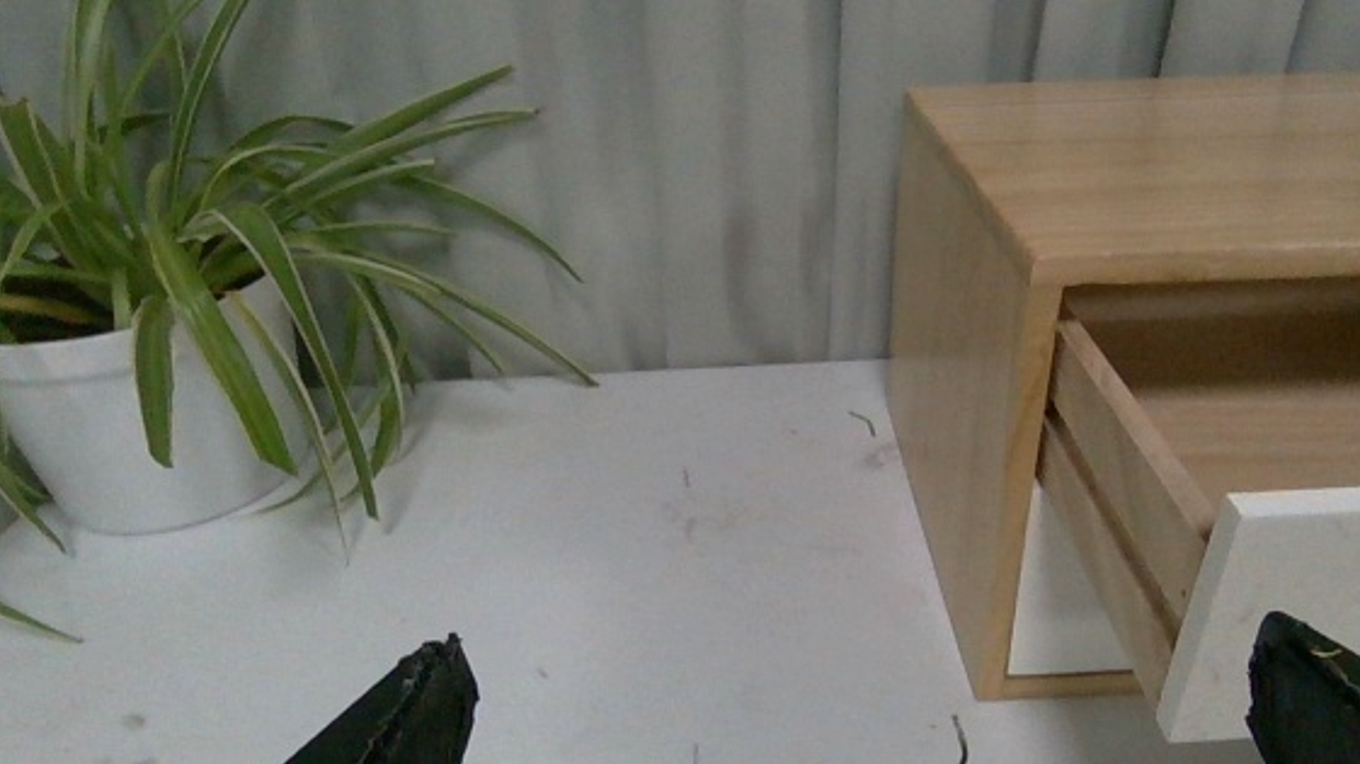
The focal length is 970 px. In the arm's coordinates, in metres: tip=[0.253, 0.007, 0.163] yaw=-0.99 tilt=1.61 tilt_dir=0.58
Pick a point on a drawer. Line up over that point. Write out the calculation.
Drawer: pixel (1351, 590)
Spot straight below the gripper: below the image
Error right in the image ≈ 0.140 m
Error up in the image ≈ 0.108 m
Image right, in the arm's axes = (cos(yaw), sin(yaw)) = (cos(-0.99), sin(-0.99)) = (0.549, -0.836)
Image up, in the arm's axes = (-sin(yaw), cos(yaw)) = (0.836, 0.549)
Move = error right × image right + error up × image up = 0.140 × (0.549, -0.836) + 0.108 × (0.836, 0.549) = (0.167, -0.058) m
New position = tip + move = (0.253, 0.007) + (0.167, -0.058) = (0.420, -0.051) m
Distance to move = √(0.167² + (-0.058)²) = 0.177 m
Lined up before moving (within 0.02 m)? 0.177 ≥ 0.02, so no
